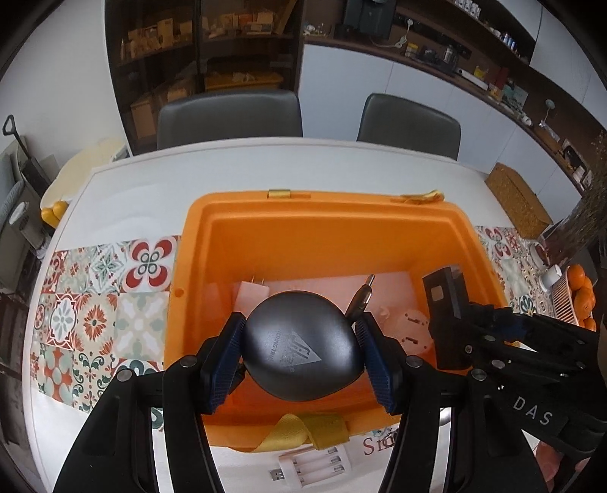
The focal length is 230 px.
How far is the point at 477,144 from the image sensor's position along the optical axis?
105.7 centimetres

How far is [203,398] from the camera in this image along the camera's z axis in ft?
0.211

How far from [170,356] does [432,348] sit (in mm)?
267

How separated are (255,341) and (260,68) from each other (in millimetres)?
1411

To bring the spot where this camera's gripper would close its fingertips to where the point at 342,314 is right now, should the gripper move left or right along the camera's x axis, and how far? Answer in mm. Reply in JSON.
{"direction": "right", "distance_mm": 19}

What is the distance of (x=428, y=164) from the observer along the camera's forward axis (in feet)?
1.851

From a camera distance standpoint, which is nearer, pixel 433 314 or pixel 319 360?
pixel 319 360

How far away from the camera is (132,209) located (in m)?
0.363

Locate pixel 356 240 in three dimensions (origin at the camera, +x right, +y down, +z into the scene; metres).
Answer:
(0.060, -0.019, 0.247)

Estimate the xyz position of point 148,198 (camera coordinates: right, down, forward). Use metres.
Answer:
(-0.301, -0.118, 0.381)

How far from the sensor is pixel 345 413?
115 millimetres

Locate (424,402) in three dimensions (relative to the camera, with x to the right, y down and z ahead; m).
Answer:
(0.039, 0.045, 0.055)

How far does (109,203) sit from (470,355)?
0.600 metres

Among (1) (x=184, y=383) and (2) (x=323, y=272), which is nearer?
(1) (x=184, y=383)

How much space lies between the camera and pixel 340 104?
84.5cm

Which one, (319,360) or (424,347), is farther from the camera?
(424,347)

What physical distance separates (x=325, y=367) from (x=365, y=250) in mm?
192

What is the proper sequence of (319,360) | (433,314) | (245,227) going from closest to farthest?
(319,360) < (433,314) < (245,227)

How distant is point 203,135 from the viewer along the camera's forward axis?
493 millimetres

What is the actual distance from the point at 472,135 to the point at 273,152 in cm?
134.1

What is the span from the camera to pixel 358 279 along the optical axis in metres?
0.314

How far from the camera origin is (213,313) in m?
0.184

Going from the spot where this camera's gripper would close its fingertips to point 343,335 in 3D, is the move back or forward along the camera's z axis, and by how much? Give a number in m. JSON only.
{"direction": "back", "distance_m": 0.034}

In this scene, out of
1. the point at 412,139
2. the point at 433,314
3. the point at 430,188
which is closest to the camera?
the point at 433,314

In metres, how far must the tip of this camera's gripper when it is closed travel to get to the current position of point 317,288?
0.172

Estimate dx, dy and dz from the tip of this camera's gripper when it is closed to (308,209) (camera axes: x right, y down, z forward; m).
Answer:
(0.007, -0.079, 0.077)

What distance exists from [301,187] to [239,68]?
107.0 centimetres
